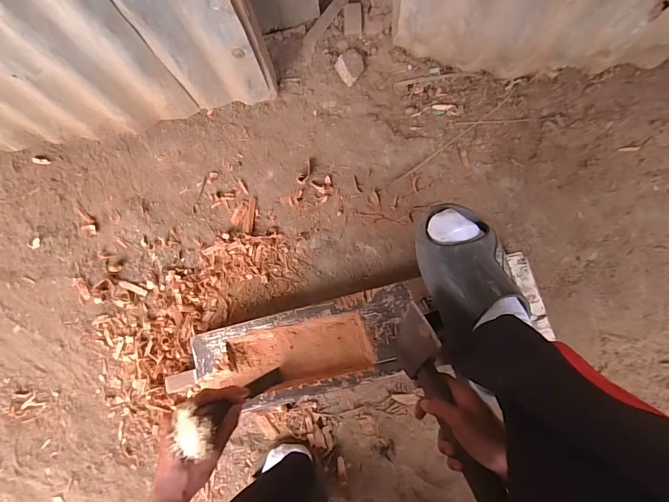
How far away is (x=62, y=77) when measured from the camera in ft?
1.73

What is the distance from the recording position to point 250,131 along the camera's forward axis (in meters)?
0.69

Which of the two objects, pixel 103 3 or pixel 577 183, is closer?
pixel 103 3

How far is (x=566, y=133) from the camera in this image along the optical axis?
0.66m

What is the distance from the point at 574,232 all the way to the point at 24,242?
0.99 metres

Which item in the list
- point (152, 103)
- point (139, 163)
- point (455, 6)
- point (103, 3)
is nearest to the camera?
point (103, 3)

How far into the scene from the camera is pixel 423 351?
498 mm

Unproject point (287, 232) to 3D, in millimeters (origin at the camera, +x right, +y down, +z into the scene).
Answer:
(-85, -33, 672)

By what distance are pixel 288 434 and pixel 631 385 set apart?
55.3 cm

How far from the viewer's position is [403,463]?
0.63 metres

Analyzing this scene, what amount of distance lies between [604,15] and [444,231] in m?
0.35

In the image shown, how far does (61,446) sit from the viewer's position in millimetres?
659

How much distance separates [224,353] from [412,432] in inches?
13.10

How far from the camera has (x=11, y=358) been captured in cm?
68.4

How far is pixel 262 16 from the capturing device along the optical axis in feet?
2.18

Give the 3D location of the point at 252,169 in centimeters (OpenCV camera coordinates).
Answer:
(-15.2, -14.9, 69.0)

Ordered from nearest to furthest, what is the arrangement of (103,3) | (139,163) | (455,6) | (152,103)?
(103,3)
(455,6)
(152,103)
(139,163)

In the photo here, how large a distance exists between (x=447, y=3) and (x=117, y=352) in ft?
2.58

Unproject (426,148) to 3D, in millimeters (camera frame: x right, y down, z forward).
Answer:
(160, -179, 676)

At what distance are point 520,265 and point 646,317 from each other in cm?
22.7

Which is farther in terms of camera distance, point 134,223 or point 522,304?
point 134,223

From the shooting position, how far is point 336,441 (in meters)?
0.63

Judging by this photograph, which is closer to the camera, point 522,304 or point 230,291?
point 522,304
